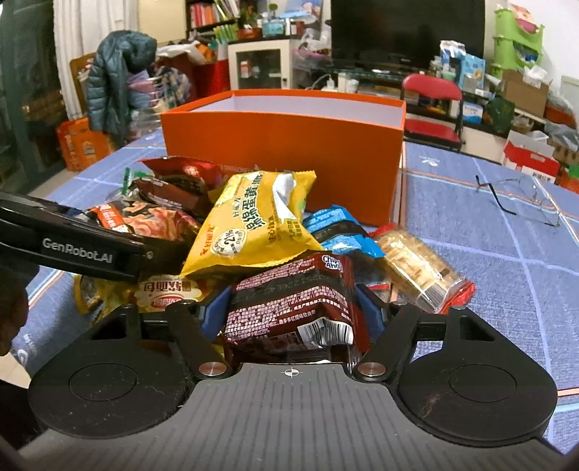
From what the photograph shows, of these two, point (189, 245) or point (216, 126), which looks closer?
point (189, 245)

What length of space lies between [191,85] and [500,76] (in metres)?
2.023

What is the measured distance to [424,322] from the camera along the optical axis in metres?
0.083

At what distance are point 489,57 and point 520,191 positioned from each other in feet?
5.679

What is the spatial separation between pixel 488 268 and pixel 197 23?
2641mm

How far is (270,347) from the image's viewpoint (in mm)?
107

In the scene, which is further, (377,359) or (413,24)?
(413,24)

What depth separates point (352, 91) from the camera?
1.422 m

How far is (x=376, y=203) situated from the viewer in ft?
0.825

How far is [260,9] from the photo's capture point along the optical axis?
66.17 inches

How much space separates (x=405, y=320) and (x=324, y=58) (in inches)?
71.99

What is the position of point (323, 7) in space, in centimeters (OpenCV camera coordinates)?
(21.8, -173.5, 160.7)

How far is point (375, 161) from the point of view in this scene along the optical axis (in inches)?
8.92

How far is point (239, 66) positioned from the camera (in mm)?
1670

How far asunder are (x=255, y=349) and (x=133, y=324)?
54mm

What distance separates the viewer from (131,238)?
12.1 cm

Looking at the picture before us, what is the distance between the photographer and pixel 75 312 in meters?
0.172

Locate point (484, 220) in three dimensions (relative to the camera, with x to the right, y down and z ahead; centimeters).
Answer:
(23.2, -0.9, 27.5)

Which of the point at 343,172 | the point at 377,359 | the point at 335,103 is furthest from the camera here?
the point at 335,103

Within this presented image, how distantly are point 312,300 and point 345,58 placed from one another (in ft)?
6.181

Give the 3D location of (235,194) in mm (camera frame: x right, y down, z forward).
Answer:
(-45, -25, 196)

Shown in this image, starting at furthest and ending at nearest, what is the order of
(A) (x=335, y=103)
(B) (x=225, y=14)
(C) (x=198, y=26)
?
1. (C) (x=198, y=26)
2. (B) (x=225, y=14)
3. (A) (x=335, y=103)

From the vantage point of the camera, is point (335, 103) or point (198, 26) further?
point (198, 26)
